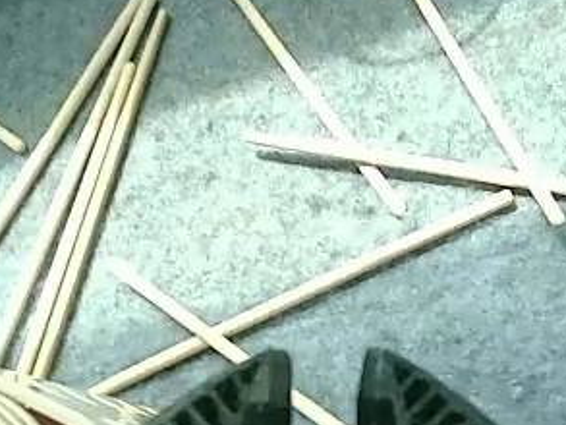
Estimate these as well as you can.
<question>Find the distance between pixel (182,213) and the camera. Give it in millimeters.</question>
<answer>roughly 367 millimeters</answer>
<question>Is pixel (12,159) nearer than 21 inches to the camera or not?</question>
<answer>yes</answer>
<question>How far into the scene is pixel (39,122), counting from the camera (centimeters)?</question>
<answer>roughly 40.5 centimeters</answer>
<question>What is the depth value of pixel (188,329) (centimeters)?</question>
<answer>roughly 34.5 centimeters</answer>
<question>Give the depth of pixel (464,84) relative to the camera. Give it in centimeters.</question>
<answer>roughly 34.5 centimeters</answer>
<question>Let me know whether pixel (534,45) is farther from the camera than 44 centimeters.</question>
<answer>no</answer>
